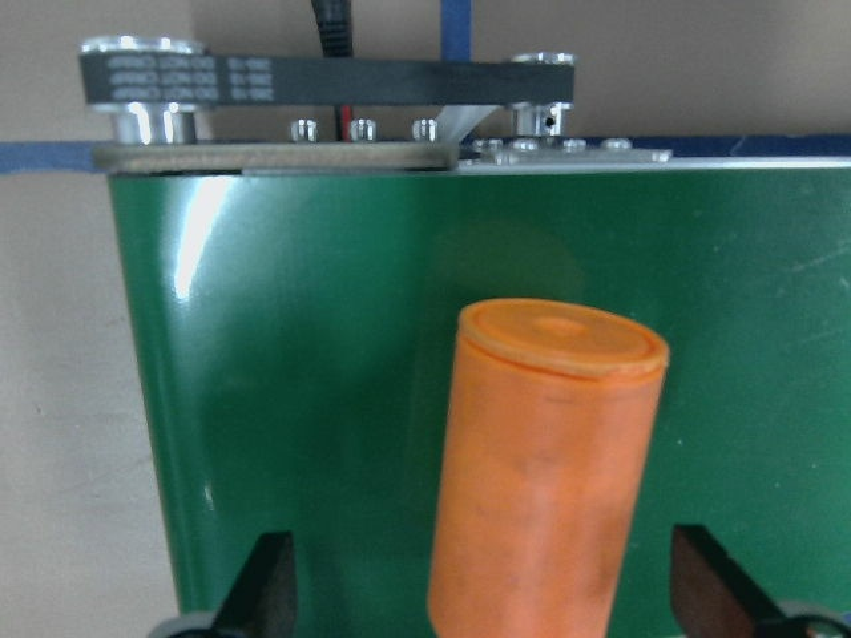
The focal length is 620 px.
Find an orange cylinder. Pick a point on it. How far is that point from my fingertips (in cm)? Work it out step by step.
Where the fingertips would meet: at (476, 541), depth ≈ 16.0 cm
Orange cylinder: at (556, 382), depth ≈ 12.4 cm
Forward = object depth − fingertip depth = 12.4 − 16.0 = -3.6 cm
Right of the fingertips ≈ 1.3 cm
Down from the fingertips ≈ -4.6 cm
Total distance = √(forward² + right² + down²) = √((-3.6)² + 1.3² + (-4.6)²) = 6.0 cm
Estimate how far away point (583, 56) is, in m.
0.217
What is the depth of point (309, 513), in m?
0.165
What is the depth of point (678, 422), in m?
0.171
